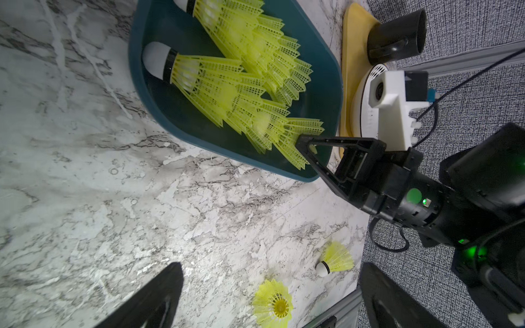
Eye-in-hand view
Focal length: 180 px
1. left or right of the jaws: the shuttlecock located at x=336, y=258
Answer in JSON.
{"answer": "right"}
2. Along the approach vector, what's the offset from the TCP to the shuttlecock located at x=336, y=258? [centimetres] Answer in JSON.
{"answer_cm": 21.1}
